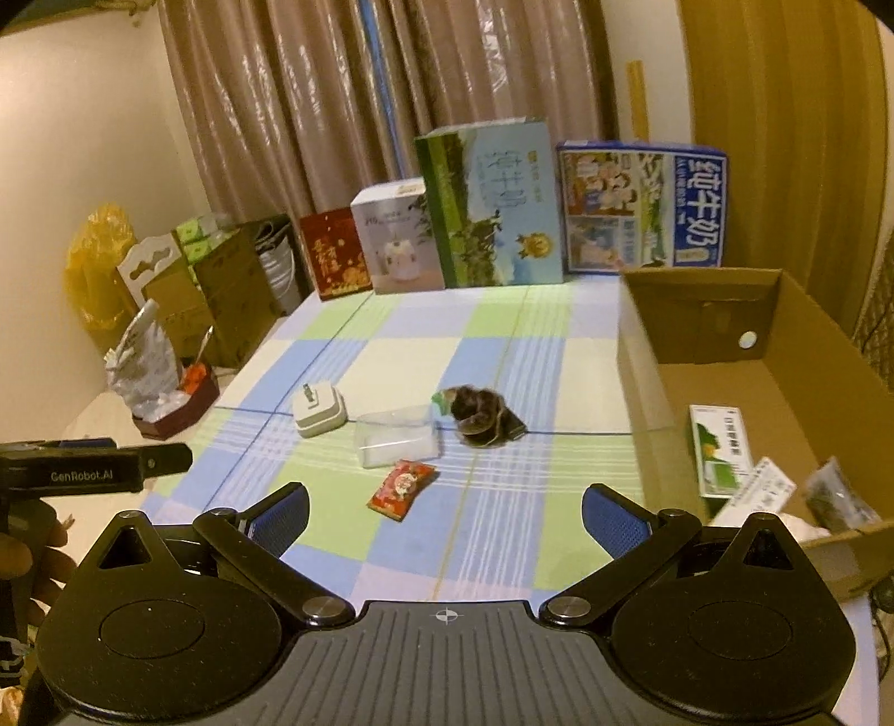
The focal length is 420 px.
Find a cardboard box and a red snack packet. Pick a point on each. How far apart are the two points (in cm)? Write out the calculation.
Cardboard box: at (783, 391), depth: about 38.5 cm
Red snack packet: at (401, 489), depth: about 39.2 cm
Offset in the image plane: about 45.8 cm
Depth offset = 39.2 - 38.5 = 0.7 cm
Total distance = sqrt(offset in the image plane^2 + depth offset^2) = sqrt(45.8^2 + 0.7^2) = 45.8 cm
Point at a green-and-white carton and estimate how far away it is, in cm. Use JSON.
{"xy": [718, 458], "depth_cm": 31.4}
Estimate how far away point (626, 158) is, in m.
0.54
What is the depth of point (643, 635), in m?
0.05
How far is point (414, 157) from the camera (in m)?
1.40
